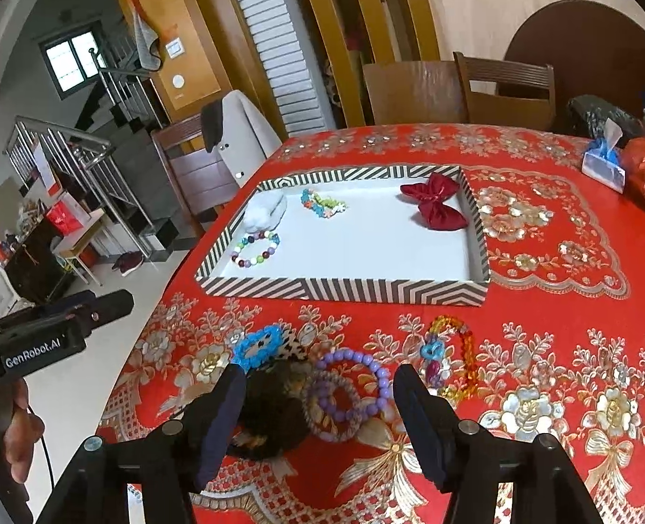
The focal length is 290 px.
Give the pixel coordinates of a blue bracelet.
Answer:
(258, 343)

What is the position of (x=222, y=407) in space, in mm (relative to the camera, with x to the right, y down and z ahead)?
(-33, 47, 83)

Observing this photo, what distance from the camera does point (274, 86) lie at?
3.498ft

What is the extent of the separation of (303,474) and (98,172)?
2328 mm

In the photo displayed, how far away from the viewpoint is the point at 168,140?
3.079 ft

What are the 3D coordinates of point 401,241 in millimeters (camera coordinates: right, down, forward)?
(95, -26, 338)

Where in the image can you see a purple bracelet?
(352, 381)

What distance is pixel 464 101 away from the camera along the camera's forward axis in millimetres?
812

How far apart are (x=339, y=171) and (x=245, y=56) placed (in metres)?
0.957

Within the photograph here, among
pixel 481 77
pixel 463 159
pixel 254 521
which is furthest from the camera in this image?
pixel 481 77

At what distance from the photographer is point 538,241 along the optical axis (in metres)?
0.288

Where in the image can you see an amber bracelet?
(451, 357)

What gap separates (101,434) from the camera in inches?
9.07

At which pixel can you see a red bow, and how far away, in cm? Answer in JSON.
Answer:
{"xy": [434, 207], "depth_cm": 34.3}

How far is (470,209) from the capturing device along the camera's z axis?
32.3cm

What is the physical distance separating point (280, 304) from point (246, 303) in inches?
1.76

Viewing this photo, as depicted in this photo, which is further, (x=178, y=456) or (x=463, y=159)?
(x=463, y=159)

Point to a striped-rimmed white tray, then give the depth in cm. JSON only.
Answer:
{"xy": [341, 289], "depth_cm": 27.8}

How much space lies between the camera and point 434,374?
8.35 inches

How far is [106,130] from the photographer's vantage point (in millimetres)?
2446

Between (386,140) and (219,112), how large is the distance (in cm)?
62.8

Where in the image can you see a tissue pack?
[603, 160]

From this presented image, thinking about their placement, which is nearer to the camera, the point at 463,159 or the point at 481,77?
the point at 463,159
